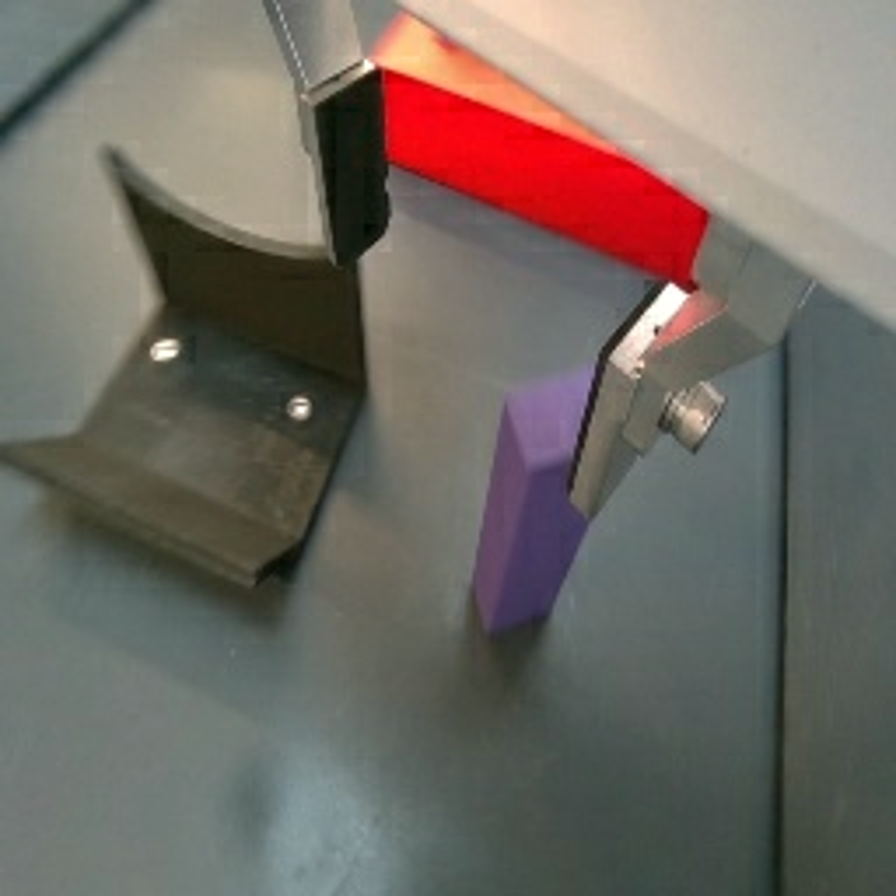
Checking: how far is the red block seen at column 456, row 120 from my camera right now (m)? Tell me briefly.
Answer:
Roughly 0.323 m from the viewpoint.
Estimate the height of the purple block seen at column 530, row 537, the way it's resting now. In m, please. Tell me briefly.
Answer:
Its top is 0.101 m up.
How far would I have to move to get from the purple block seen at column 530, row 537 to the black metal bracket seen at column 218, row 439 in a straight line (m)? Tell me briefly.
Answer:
roughly 0.158 m
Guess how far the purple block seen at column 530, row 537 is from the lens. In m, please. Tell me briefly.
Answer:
The depth is 0.179 m.
